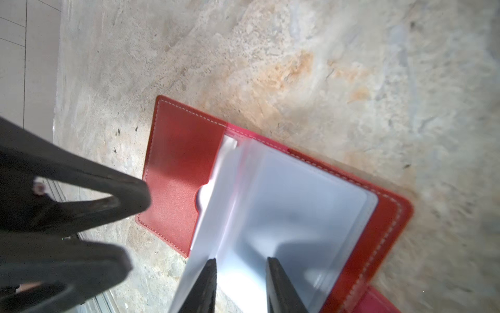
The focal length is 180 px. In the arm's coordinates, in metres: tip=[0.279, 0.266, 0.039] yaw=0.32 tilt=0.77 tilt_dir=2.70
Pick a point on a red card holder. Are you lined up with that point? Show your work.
Red card holder: pixel (186, 135)
Spot straight below the gripper: (257, 255)
Error right in the picture ≈ -0.062 m
Error up in the picture ≈ 0.077 m
Picture right, in the arm's axes = (cos(yaw), sin(yaw)) = (cos(0.32), sin(0.32)) = (0.949, 0.315)
Picture up, in the arm's axes = (-sin(yaw), cos(yaw)) = (-0.315, 0.949)
Move = error right × picture right + error up × picture up = -0.062 × (0.949, 0.315) + 0.077 × (-0.315, 0.949) = (-0.083, 0.054) m
Goal = tip + move = (0.279, 0.266) + (-0.083, 0.054) = (0.196, 0.320) m
Distance to move = √((-0.083)² + 0.054²) = 0.099 m
Lined up (within 0.02 m)? 0.099 ≥ 0.02, so no
